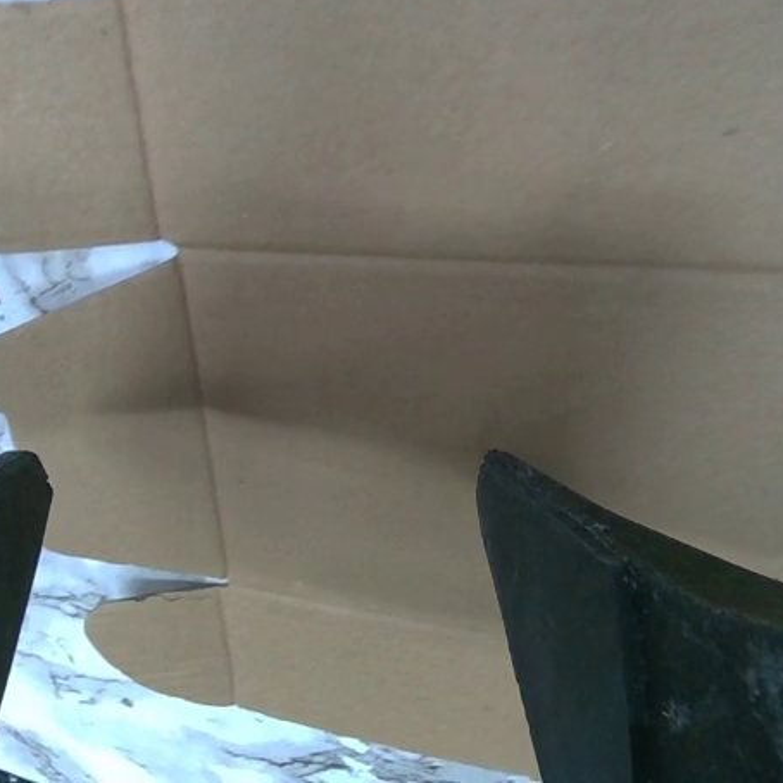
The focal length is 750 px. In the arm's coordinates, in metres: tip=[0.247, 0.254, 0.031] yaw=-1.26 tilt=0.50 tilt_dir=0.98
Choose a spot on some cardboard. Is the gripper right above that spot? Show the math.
Cardboard: at (578, 204)
Where the gripper would land: (286, 425)
Offset right in the picture ~ 0.052 m
Offset up in the picture ~ 0.053 m
Picture right, in the arm's axes = (cos(yaw), sin(yaw)) = (cos(-1.26), sin(-1.26)) = (0.306, -0.952)
Picture up, in the arm's axes = (-sin(yaw), cos(yaw)) = (0.952, 0.306)
Move = offset right * picture right + offset up * picture up = 0.052 * (0.306, -0.952) + 0.053 * (0.952, 0.306) = (0.066, -0.033) m
Goal = tip + move = (0.247, 0.254) + (0.066, -0.033) = (0.313, 0.221) m
Distance to move = sqrt(0.066**2 + (-0.033)**2) = 0.074 m
Lined up (within 0.02 m)? 0.074 >= 0.02, so no
